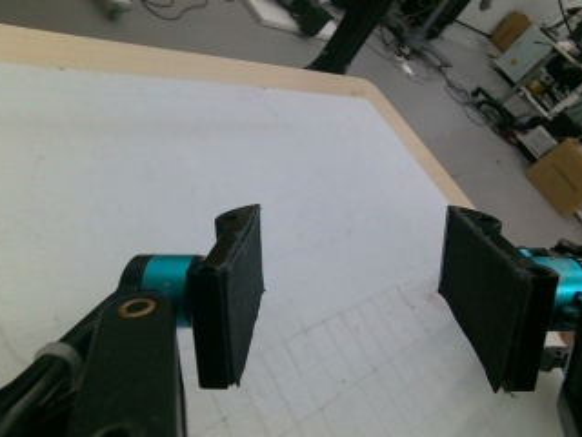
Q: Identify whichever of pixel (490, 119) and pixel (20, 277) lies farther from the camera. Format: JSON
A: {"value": "pixel (490, 119)"}
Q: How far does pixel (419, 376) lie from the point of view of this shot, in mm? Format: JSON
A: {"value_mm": 307}
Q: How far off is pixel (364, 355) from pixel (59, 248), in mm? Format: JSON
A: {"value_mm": 215}
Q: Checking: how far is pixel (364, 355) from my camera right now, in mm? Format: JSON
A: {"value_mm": 292}
